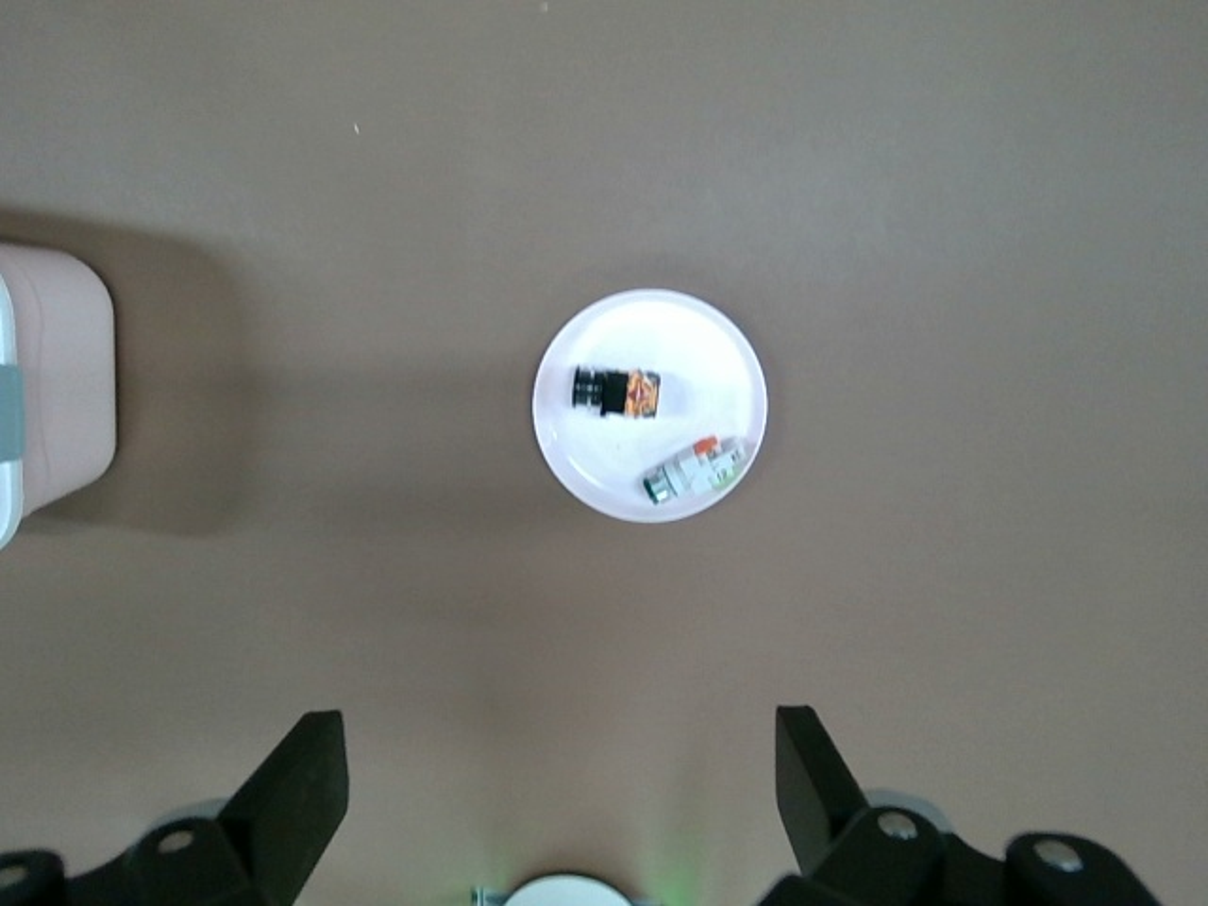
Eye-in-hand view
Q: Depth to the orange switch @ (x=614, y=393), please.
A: 56 cm
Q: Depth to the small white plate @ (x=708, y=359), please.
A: 58 cm
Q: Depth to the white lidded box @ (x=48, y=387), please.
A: 52 cm
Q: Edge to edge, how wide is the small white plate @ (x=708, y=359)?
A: 19 cm
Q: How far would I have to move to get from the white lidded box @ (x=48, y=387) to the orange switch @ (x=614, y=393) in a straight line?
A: 41 cm
